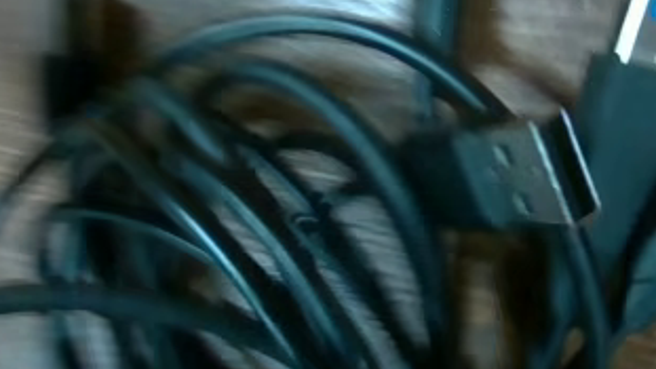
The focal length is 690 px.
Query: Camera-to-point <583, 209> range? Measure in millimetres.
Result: About 84 millimetres.
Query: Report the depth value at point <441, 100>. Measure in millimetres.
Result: About 103 millimetres.
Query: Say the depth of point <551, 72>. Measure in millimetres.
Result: About 99 millimetres.
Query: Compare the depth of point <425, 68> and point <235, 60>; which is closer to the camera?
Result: Point <425, 68>.
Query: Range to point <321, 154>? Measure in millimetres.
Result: About 117 millimetres.
